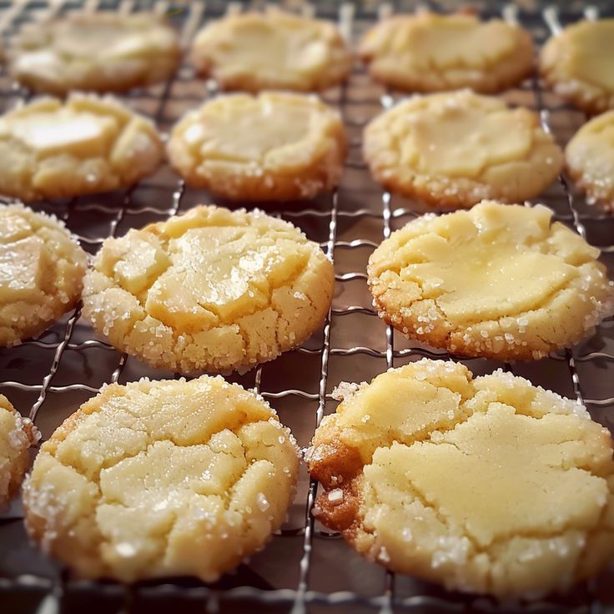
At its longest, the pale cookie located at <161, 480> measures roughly 6.9 centimeters.
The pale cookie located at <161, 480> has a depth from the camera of 30.5 centimeters.
